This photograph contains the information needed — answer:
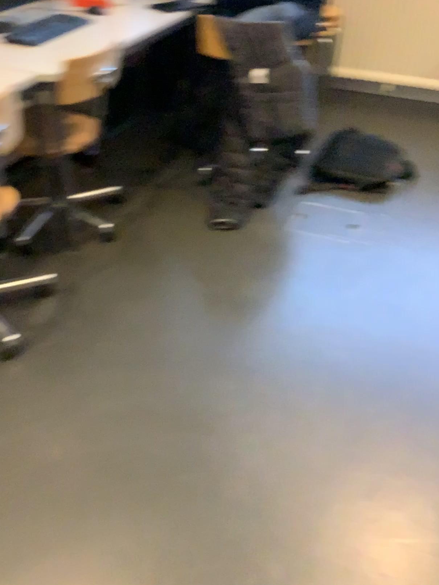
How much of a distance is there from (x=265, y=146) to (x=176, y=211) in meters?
0.51

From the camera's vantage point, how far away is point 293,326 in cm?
210

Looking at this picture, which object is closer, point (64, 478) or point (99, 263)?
point (64, 478)

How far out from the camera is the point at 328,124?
3715 millimetres

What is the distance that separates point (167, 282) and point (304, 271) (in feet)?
1.81

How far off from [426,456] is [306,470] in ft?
1.15

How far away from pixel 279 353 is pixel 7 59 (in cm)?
149

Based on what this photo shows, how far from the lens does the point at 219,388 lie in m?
1.85

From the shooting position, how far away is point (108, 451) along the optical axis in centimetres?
164

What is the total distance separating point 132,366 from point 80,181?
3.72 feet

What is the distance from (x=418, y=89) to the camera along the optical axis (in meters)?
3.89

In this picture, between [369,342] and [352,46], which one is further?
[352,46]

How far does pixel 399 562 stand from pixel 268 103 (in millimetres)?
1876

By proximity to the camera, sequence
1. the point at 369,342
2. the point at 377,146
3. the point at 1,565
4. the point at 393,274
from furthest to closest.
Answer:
the point at 377,146
the point at 393,274
the point at 369,342
the point at 1,565

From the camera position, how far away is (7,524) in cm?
146

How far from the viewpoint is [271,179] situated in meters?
2.69

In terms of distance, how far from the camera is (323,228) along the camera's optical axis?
2.64 m

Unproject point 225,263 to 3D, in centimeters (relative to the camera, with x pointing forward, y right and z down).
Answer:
(240, 2, -12)

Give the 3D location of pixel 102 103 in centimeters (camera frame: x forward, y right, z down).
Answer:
(214, -44, -71)

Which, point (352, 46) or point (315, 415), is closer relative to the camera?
point (315, 415)

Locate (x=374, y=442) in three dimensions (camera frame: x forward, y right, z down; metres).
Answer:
(1.70, 0.44, 0.43)

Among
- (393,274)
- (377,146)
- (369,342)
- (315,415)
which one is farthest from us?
(377,146)

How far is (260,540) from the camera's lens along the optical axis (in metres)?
1.45
